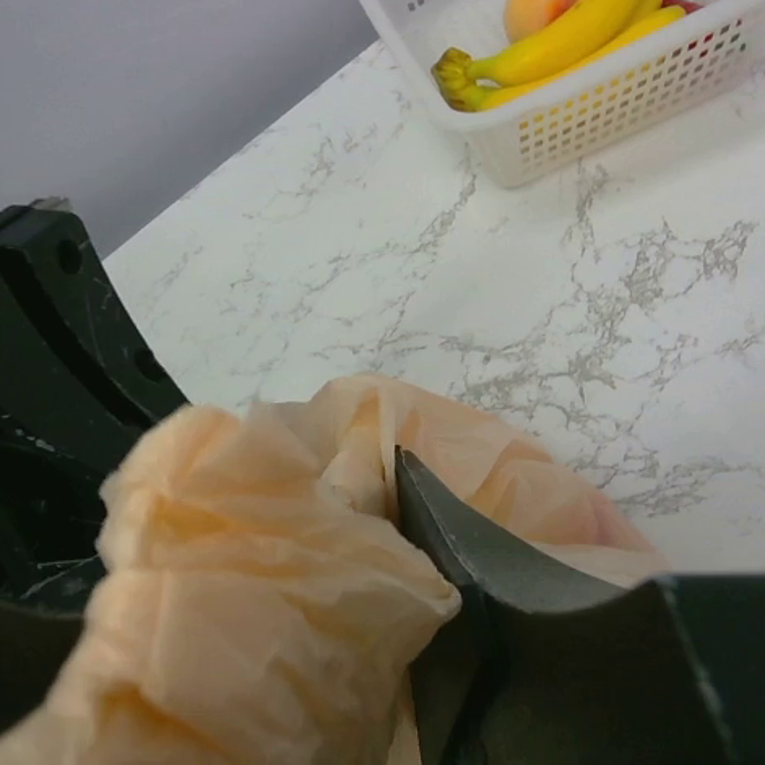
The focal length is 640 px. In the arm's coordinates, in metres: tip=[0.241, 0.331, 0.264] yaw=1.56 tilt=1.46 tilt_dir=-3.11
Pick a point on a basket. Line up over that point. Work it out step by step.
Basket: pixel (699, 57)
Going straight down, the gripper lands at: (492, 651)
Error right in the picture ≈ 0.198 m
Error up in the picture ≈ 0.343 m
Picture right, in the arm's axes = (cos(yaw), sin(yaw)) = (cos(1.56), sin(1.56)) = (0.011, 1.000)
Picture up, in the arm's axes = (-sin(yaw), cos(yaw)) = (-1.000, 0.011)
Move = error right · picture right + error up · picture up = 0.198 · (0.011, 1.000) + 0.343 · (-1.000, 0.011) = (-0.341, 0.202) m
New position = tip + move = (0.241, 0.331) + (-0.341, 0.202) = (-0.100, 0.533) m
Distance to move = √((-0.341)² + 0.202²) = 0.396 m
Lined up before moving (within 0.02 m)? 0.396 ≥ 0.02, so no
